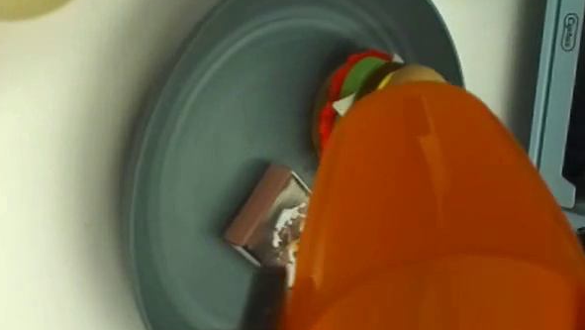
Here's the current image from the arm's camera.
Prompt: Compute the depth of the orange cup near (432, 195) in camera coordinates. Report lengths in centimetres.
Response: 16.0

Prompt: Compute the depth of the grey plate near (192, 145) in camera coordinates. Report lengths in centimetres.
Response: 35.7

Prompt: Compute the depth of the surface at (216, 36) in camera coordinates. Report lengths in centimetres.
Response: 34.4

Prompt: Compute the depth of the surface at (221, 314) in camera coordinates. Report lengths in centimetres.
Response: 38.7

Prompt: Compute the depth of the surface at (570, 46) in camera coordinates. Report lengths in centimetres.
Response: 49.7

